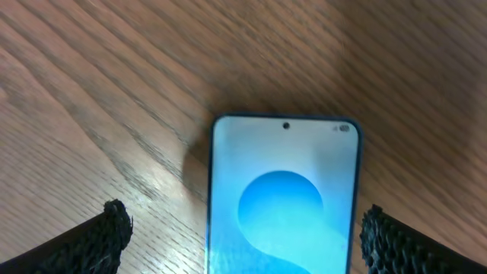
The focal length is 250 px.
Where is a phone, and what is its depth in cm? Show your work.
Pixel: (284, 158)
Edge pixels: (209, 193), (355, 199)
Apparent span = sqrt((355 - 209)^2 + (199 - 193)^2) = 146 px
Actual span ≈ 7.6 cm
Depth = focal length * actual span / apparent span = 250 * 7.6 / 146 = 13.0 cm
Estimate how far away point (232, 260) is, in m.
0.131
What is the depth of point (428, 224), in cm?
13.5
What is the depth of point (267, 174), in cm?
12.7
